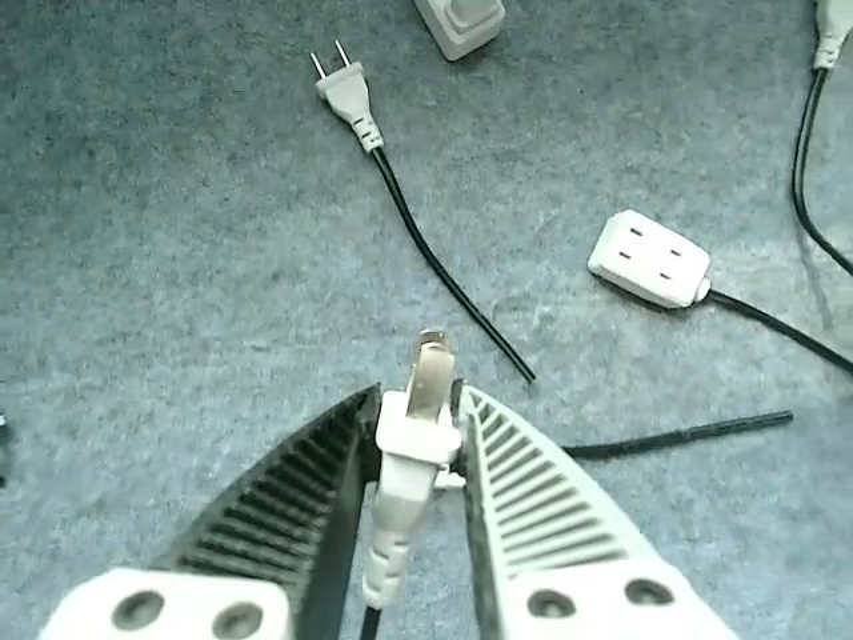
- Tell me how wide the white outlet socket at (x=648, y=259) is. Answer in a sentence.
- The white outlet socket at (x=648, y=259) has a width of 3.2 centimetres.
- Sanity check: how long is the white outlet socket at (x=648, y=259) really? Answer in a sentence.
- At its longest, the white outlet socket at (x=648, y=259) measures roughly 5.3 centimetres.
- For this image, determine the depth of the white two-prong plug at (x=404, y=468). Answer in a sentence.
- The range from the camera to the white two-prong plug at (x=404, y=468) is 11.5 centimetres.
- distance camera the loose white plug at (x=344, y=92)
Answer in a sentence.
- The depth of the loose white plug at (x=344, y=92) is 27.0 centimetres.
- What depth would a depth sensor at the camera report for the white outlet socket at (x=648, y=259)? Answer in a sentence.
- Relative to the camera, the white outlet socket at (x=648, y=259) sits at a depth of 26.7 centimetres.
